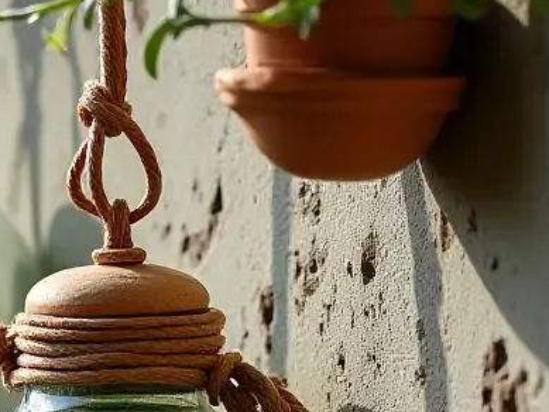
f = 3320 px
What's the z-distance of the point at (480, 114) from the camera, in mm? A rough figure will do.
1097 millimeters
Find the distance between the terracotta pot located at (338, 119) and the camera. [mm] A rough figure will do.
1062 millimeters
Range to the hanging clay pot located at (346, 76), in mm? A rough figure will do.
1056 millimeters
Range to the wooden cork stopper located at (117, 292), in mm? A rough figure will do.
1136 millimeters
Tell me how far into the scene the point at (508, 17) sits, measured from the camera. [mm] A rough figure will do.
1079 millimeters
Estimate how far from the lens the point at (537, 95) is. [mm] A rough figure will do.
1064 millimeters
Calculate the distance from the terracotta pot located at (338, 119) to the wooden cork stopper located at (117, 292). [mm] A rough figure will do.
109 millimeters
